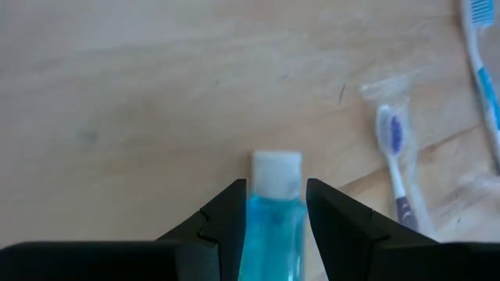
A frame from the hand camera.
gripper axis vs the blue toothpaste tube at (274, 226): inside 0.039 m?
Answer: Yes.
